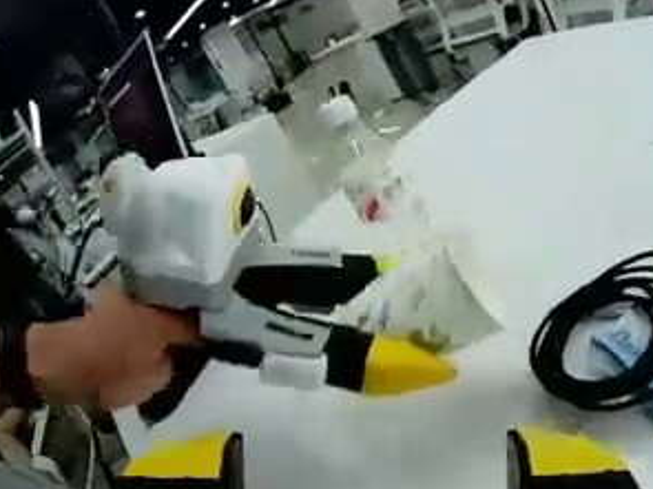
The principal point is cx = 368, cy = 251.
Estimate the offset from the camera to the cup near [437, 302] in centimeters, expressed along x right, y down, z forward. (3.1, 3.1, 22.5)
